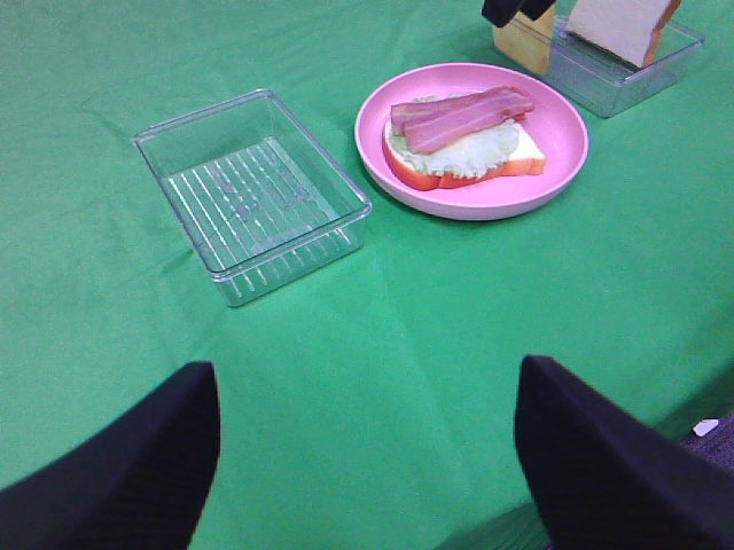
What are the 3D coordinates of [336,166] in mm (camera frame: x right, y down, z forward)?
(-23, -69, 464)

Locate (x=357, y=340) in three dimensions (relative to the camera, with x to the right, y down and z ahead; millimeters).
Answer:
(-6, 67, 415)

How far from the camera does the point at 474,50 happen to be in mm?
667

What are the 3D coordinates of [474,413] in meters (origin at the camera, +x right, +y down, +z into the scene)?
(0.073, 0.109, 0.378)

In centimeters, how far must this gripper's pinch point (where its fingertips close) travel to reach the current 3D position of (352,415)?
26.9

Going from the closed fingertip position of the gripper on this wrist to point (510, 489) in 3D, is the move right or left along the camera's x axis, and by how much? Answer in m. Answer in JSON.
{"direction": "right", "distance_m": 0.089}

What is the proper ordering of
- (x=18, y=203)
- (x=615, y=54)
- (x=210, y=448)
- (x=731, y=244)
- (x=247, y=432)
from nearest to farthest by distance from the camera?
(x=210, y=448)
(x=247, y=432)
(x=731, y=244)
(x=18, y=203)
(x=615, y=54)

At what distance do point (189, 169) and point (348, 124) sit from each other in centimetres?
16.3

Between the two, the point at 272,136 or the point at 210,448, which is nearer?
the point at 210,448

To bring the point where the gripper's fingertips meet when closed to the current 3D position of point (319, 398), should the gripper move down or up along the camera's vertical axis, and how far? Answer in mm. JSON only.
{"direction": "down", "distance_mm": 69}

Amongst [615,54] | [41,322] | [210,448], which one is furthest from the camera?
[615,54]

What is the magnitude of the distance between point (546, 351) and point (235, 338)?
22.6 centimetres

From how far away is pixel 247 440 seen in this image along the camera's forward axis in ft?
1.208

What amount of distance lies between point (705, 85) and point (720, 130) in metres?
0.077

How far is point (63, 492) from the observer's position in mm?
71

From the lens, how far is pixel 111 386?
0.395 meters

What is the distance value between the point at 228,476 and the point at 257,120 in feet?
1.087

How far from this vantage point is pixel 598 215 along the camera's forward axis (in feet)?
1.614

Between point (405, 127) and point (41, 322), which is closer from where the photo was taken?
point (41, 322)

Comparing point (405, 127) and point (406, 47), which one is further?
point (406, 47)

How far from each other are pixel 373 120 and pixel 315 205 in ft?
0.368

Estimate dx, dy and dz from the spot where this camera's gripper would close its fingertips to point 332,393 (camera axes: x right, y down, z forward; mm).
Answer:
(-22, 67, 267)

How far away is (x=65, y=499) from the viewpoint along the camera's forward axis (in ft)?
0.229

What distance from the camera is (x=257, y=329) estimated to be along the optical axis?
423 millimetres

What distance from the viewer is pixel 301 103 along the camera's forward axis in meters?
0.607

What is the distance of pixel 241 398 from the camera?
38.7 centimetres

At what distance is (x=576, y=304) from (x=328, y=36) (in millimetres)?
452
